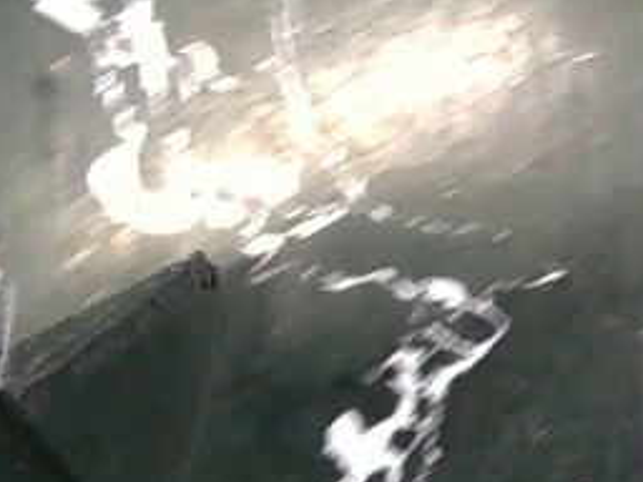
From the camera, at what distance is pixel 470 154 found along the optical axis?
184mm

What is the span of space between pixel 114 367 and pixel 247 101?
0.07 metres

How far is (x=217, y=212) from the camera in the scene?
0.18 metres

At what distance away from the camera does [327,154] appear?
0.605 ft

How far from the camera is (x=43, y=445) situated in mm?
109

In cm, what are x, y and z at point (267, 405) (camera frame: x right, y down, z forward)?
(-0.8, 2.6, 18.5)

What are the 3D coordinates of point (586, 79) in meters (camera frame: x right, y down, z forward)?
(0.046, -0.028, 0.184)

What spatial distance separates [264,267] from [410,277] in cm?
2.4

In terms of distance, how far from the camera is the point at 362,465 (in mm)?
185

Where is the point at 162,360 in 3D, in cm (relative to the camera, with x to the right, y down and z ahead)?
(-1.8, 1.4, 13.7)

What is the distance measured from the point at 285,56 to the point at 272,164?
0.059 feet

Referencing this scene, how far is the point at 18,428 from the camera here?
0.343ft

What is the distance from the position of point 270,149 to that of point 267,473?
52 mm

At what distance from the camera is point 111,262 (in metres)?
0.18

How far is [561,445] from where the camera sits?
18.5 cm

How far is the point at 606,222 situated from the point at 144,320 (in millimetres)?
87

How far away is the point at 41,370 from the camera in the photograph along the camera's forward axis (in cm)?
11.4

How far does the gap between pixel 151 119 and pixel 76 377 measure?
0.08 m
